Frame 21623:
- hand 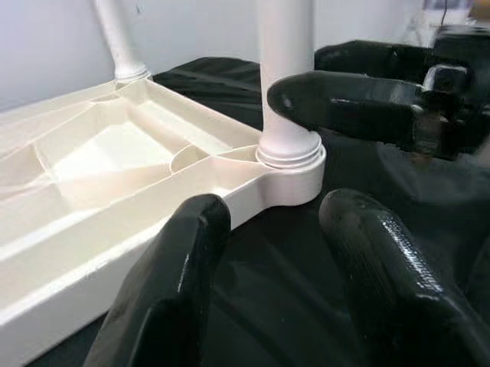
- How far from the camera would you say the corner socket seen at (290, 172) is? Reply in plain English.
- Approximately 21.9 centimeters.
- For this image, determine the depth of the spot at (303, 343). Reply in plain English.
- The depth is 14.6 centimeters.
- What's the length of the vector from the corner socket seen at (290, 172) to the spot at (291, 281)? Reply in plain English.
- Somewhere around 7.6 centimeters.
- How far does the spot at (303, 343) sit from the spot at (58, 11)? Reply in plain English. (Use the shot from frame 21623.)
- approx 47.5 centimeters
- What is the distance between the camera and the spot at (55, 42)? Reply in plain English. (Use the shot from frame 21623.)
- That's 40.8 centimeters.
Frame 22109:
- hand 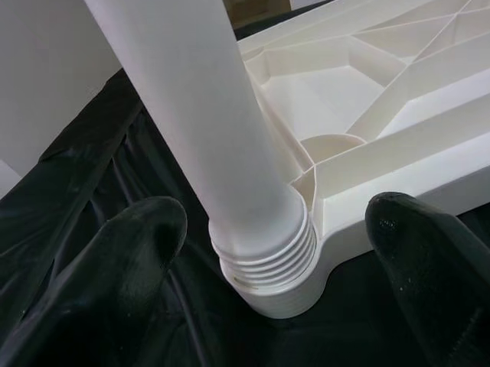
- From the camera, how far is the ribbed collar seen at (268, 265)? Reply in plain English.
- It's roughly 12.1 centimeters from the lens.
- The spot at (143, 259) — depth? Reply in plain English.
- 7.3 centimeters.
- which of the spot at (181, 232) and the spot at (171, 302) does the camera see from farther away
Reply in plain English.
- That's the spot at (171, 302).
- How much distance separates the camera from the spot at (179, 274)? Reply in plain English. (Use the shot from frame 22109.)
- 15.8 centimeters from the camera.
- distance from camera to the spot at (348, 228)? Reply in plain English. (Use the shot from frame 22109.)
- That's 14.0 centimeters.
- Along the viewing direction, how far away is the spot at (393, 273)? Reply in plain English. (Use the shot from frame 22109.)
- 8.7 centimeters from the camera.
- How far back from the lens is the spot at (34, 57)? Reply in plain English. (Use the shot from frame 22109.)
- Around 84.4 centimeters.
